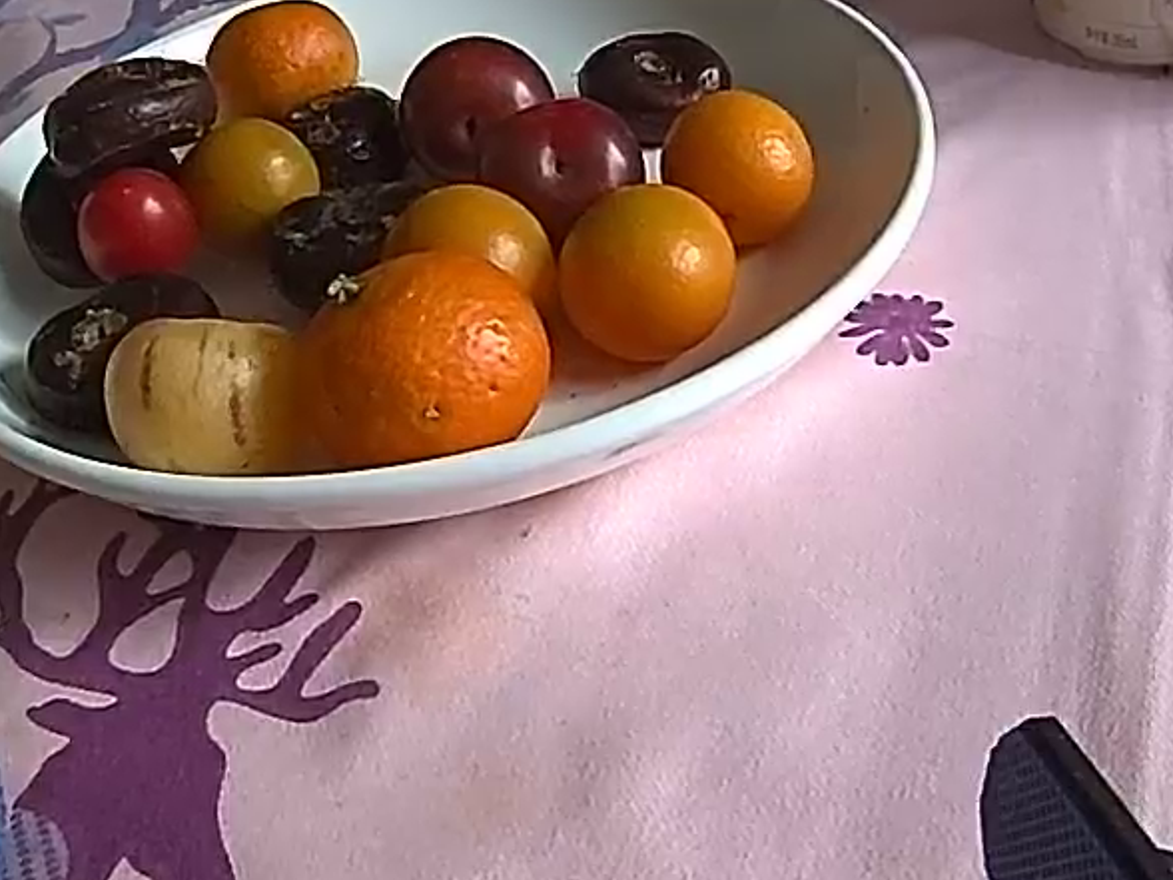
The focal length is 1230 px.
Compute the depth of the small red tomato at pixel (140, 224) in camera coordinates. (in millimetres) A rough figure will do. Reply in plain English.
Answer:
The distance from the camera to the small red tomato at pixel (140, 224) comes out to 278 millimetres.
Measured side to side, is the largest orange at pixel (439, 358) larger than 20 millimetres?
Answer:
yes
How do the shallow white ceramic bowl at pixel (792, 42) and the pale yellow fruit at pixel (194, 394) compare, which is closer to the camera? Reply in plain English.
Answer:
The shallow white ceramic bowl at pixel (792, 42) and the pale yellow fruit at pixel (194, 394) differ in depth, and the closer of them is the pale yellow fruit.
